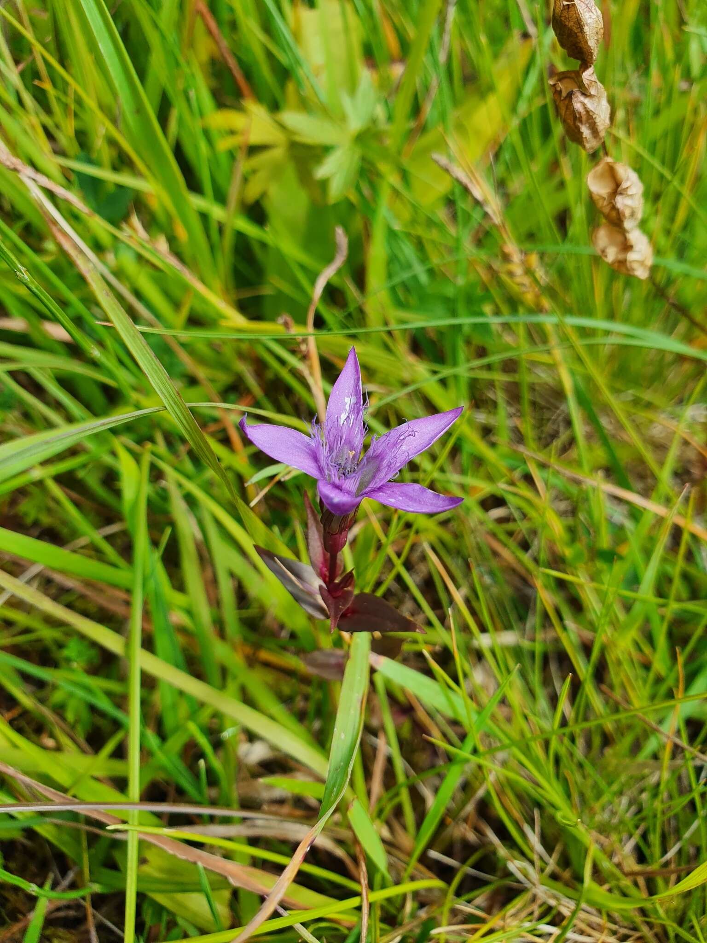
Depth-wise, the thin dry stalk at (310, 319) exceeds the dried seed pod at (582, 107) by 0.020m.
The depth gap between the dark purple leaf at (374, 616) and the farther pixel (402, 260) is 0.045m.
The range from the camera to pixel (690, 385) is 0.151m.
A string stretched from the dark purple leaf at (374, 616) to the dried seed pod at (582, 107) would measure 0.061m.
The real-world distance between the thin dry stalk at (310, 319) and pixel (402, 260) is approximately 0.033m.
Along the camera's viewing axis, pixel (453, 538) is 0.135m out.
